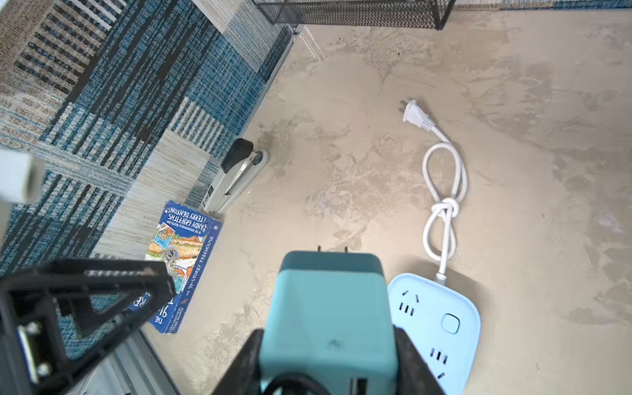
Depth comparison between pixel (x=545, y=386) and pixel (x=18, y=137): which is farther?
Answer:
Pixel (x=18, y=137).
Please tell me the depth of pixel (x=540, y=18) as seen from the camera. [cm]
Answer:
35.6 centimeters.
Depth to pixel (x=253, y=73), please. [cm]
Answer:
65.0 centimeters.
